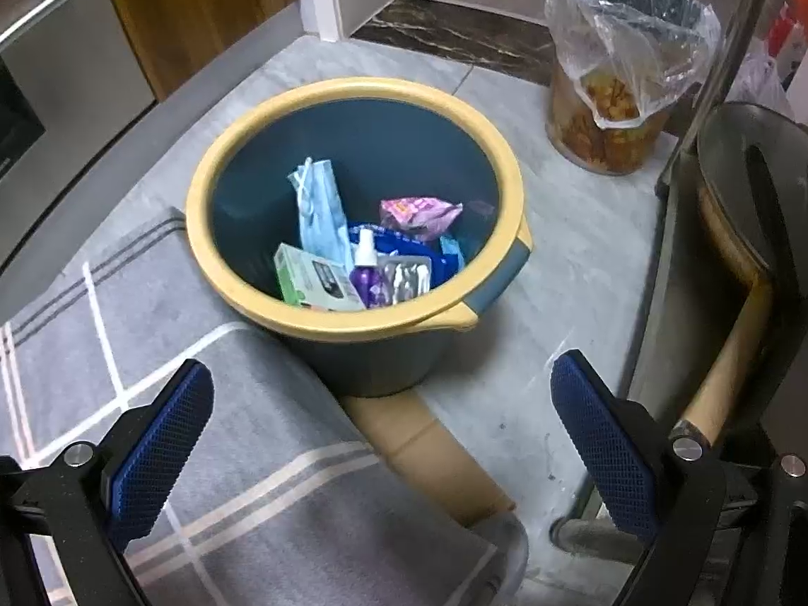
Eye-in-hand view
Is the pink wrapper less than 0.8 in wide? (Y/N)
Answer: N
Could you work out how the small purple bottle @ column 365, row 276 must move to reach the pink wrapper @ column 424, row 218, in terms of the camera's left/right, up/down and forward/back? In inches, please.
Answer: right: 2.2, up: 2.2, back: 0.9
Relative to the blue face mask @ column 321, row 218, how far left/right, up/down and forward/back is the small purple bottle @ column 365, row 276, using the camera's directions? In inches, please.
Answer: right: 1.8, down: 2.2, back: 0.4
